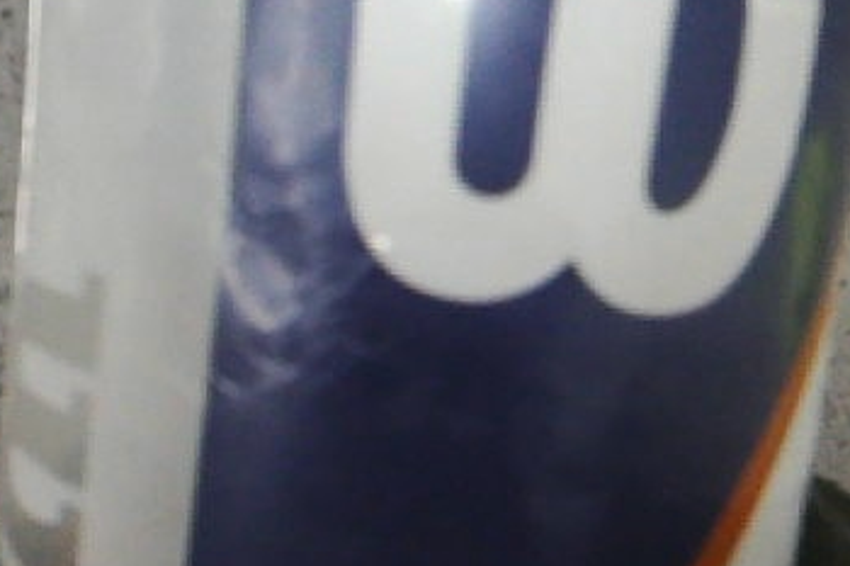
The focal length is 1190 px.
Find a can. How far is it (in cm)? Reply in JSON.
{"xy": [452, 30], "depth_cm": 7.1}
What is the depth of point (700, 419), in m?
0.081
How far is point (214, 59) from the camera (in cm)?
7.4
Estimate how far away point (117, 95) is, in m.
0.077
